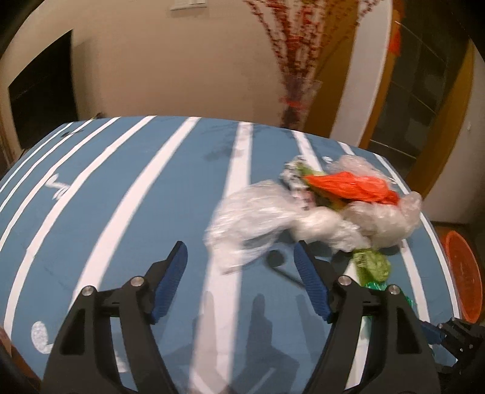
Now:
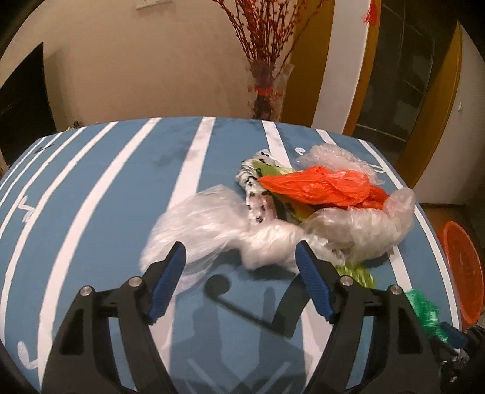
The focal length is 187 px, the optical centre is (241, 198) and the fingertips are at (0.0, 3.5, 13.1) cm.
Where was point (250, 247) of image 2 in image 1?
[304, 227]
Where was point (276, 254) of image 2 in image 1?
[325, 232]
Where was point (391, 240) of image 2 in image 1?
[403, 231]
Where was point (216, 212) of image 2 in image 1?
[272, 199]
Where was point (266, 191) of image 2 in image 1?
[309, 187]
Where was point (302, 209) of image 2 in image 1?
[337, 202]
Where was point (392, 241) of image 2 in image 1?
[404, 232]
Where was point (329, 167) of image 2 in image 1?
[354, 173]
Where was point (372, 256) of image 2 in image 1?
[388, 245]
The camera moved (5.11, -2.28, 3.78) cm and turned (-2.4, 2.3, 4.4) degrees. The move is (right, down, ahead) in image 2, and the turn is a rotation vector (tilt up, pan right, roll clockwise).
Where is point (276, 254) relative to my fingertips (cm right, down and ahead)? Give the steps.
Match in image 1: (325, 232)
Lens distortion: too large to triangulate
Depth by eye ≈ 14.0 cm
Right of the camera ≈ 2.8 cm
Down from the camera ≈ 4.4 cm
Offset = (right, down, depth) − fingertips = (2.8, 4.4, 14.0) − (0.0, 3.5, 13.1) = (2.8, 0.9, 0.9) cm
Between the fingers? maybe
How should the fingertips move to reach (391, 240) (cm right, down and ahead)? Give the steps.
Match in image 1: (403, 231)
Lens distortion: too large to triangulate
Depth by eye ≈ 13.9 cm
Right of the camera ≈ 15.1 cm
Down from the camera ≈ 4.2 cm
Offset = (right, down, depth) − fingertips = (15.1, 4.2, 13.9) − (0.0, 3.5, 13.1) = (15.1, 0.7, 0.8) cm
Between the fingers? no
